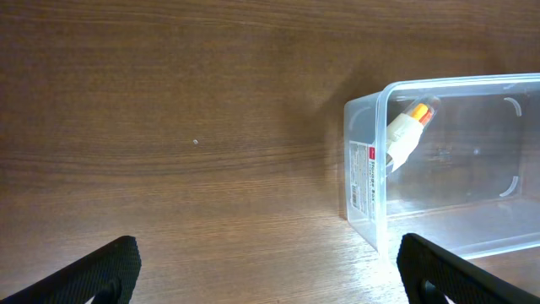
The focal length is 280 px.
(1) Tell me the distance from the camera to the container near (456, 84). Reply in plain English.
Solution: That's 26.7 cm.
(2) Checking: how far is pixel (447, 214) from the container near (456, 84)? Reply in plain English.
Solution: ~21.7 cm
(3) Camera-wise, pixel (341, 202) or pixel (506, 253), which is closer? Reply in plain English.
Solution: Should be pixel (341, 202).
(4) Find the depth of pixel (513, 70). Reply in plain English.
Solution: 39.1 cm, roughly.
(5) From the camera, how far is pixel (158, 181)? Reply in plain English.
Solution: Approximately 31.2 cm.
